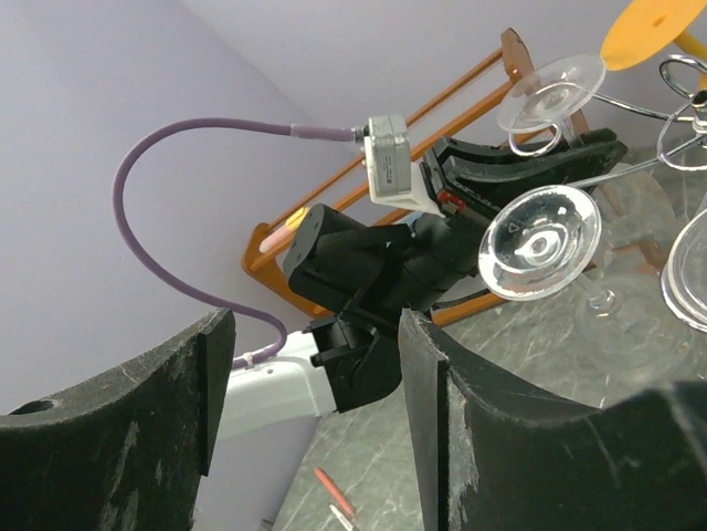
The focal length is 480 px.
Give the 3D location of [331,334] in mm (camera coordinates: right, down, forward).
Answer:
(-19, 58, 406)

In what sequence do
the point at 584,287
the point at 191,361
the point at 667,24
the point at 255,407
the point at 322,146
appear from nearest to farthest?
the point at 191,361, the point at 667,24, the point at 255,407, the point at 584,287, the point at 322,146

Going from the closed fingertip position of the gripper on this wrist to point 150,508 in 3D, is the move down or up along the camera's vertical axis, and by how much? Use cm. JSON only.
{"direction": "down", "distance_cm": 2.7}

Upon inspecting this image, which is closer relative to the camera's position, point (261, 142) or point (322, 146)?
point (261, 142)

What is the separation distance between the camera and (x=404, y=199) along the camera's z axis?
0.32m

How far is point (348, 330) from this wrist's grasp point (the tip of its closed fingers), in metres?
0.25

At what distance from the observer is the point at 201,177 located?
837mm

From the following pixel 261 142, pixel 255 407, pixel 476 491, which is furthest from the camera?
pixel 261 142

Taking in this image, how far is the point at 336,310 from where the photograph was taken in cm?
38.5

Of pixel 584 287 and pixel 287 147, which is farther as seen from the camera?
pixel 287 147

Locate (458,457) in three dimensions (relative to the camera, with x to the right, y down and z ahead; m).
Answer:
(0.018, 0.033, 0.083)

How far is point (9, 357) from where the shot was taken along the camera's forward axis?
0.65 meters

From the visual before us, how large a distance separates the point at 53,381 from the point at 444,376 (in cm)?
75.0

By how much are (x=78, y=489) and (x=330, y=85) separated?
2.952ft

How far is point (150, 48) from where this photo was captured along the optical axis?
31.84 inches

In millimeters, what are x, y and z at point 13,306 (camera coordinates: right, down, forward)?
(-483, 59, 656)

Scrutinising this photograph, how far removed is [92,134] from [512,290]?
73.2 cm

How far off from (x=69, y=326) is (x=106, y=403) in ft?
2.38

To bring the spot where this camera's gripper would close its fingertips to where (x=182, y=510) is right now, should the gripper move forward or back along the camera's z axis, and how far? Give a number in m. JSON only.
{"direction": "back", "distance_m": 0.043}

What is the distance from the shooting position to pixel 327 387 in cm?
38.8

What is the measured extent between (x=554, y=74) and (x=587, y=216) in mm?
146

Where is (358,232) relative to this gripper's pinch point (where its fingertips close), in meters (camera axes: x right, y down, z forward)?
(0.015, -0.042, 0.210)

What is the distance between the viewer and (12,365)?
0.65 m

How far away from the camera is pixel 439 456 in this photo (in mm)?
95

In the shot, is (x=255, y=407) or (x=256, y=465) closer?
(x=255, y=407)

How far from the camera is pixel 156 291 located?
30.36 inches

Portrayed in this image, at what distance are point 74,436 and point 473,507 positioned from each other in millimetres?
59
